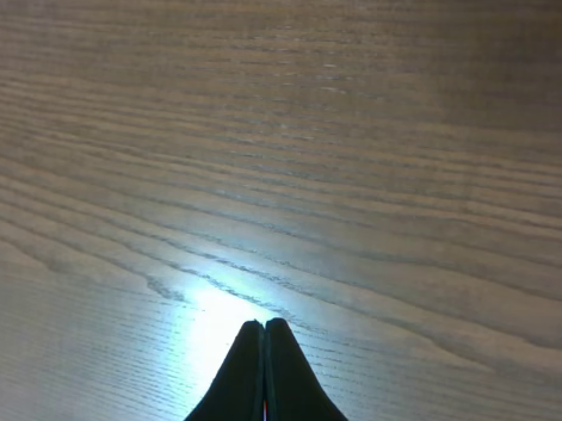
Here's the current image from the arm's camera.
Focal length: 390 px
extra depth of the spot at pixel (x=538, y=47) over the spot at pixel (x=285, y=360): 12.0 cm
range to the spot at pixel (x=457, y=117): 20.2 cm
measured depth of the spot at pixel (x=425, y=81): 20.3 cm
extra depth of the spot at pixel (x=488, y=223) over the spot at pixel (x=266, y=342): 12.7 cm
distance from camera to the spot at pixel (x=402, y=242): 21.6 cm
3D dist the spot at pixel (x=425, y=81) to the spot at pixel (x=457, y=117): 2.5 cm
